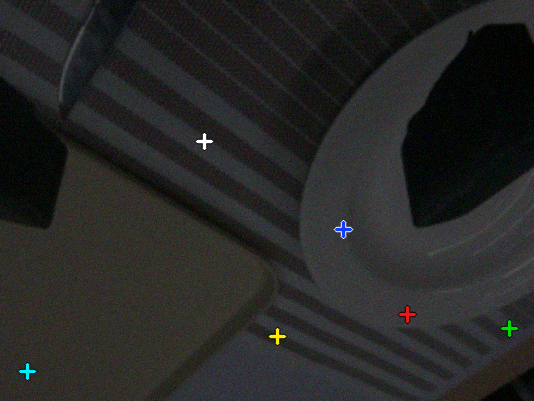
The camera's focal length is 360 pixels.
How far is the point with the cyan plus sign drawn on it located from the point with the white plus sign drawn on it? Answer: 23.7 cm
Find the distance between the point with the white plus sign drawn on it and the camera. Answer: 20.2 cm
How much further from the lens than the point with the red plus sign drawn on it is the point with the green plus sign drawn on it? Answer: 8.2 cm
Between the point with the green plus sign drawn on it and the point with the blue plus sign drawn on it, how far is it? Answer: 24.2 cm
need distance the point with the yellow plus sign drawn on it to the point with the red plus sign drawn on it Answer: 10.5 cm
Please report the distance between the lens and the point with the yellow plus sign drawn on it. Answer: 30.0 cm
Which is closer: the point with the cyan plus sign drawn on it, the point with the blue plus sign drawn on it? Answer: the point with the blue plus sign drawn on it
